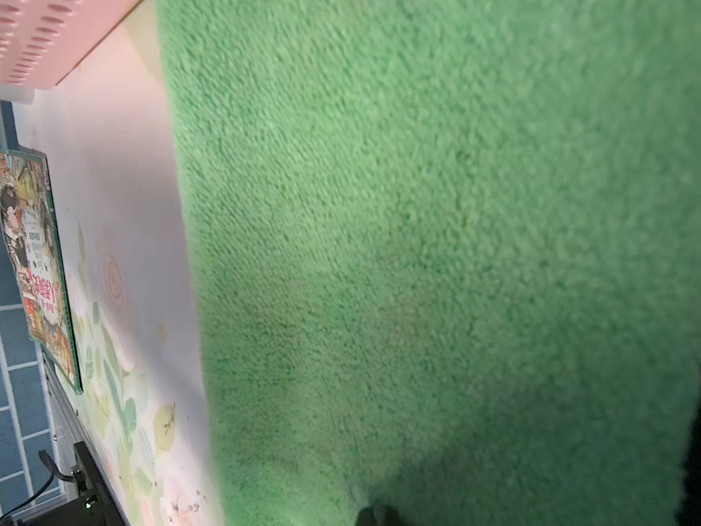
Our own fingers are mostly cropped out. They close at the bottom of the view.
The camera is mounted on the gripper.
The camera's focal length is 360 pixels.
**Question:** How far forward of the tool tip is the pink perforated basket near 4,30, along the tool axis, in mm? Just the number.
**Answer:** 142

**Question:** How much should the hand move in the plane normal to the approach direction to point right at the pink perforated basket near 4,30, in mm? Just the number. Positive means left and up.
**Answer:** 171, 122

